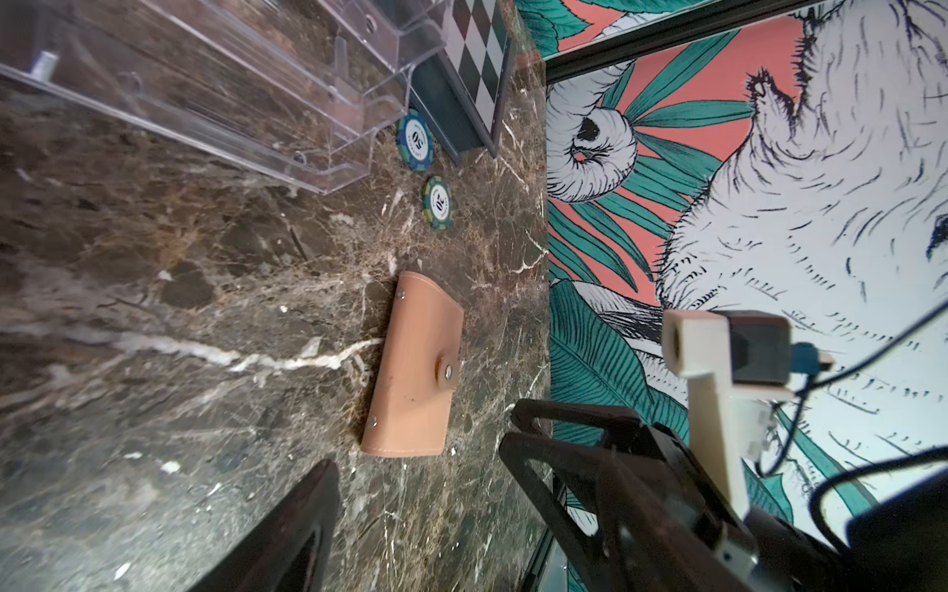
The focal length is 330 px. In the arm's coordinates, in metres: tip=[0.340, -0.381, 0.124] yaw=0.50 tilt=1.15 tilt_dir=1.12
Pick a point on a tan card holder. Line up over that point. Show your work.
Tan card holder: pixel (410, 412)
Going straight down, the gripper lands at: (245, 424)
Gap right in the image ≈ 0.086 m
Gap up in the image ≈ -0.012 m, after correcting for the viewing angle (in raw pixels, the point is above the landing spot)
Image right, in the arm's axes = (cos(yaw), sin(yaw)) = (cos(0.50), sin(0.50)) = (0.878, 0.479)
Image up, in the arm's axes = (-sin(yaw), cos(yaw)) = (-0.479, 0.878)
Move = gap right × image right + gap up × image up = 0.086 × (0.878, 0.479) + (-0.012) × (-0.479, 0.878) = (0.081, 0.031) m
Target = tip + move = (0.340, -0.381) + (0.081, 0.031) = (0.421, -0.350) m
Distance to move = √(0.081² + 0.031²) = 0.087 m
Lined up to begin with (within 0.02 m)? 0.087 ≥ 0.02, so no
